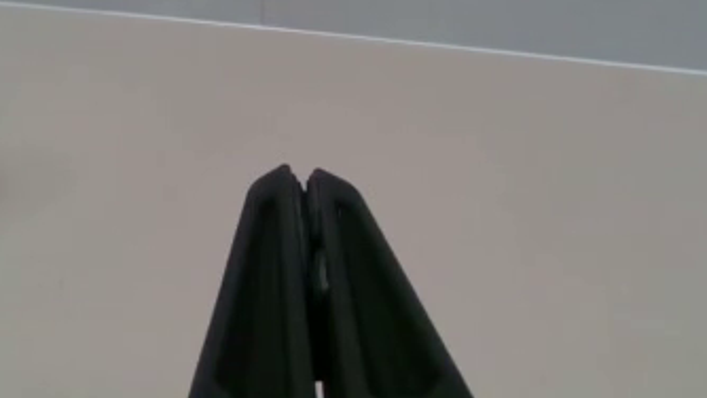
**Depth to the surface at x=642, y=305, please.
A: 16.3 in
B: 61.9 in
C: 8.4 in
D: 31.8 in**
A: 16.3 in

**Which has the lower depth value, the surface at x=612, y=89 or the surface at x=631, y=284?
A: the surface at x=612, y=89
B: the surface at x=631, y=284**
B: the surface at x=631, y=284

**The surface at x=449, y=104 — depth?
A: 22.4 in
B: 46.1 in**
A: 22.4 in

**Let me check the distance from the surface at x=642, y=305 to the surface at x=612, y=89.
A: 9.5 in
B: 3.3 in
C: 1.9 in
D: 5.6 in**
A: 9.5 in

